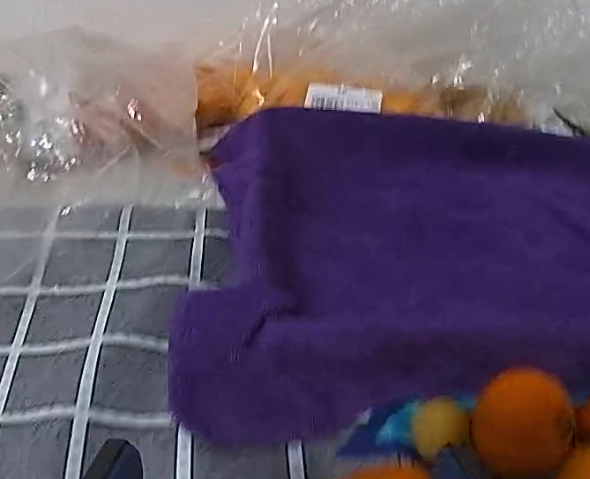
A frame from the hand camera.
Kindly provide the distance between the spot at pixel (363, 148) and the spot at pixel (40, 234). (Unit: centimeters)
21.3 cm.
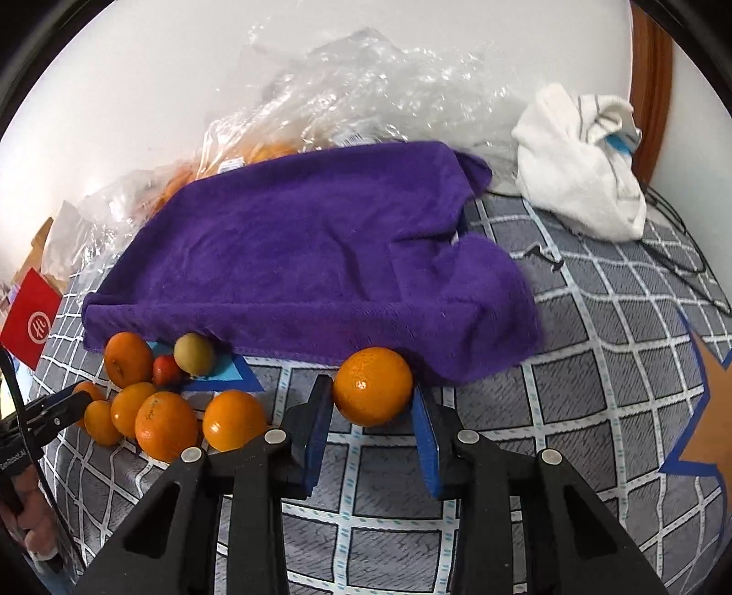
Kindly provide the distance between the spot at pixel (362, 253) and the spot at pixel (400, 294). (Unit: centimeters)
4.6 cm.
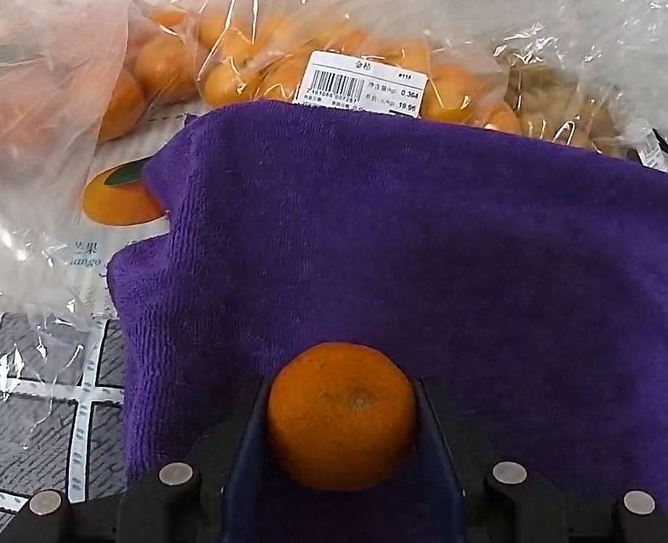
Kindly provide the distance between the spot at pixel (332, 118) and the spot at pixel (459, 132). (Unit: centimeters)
5.2 cm.
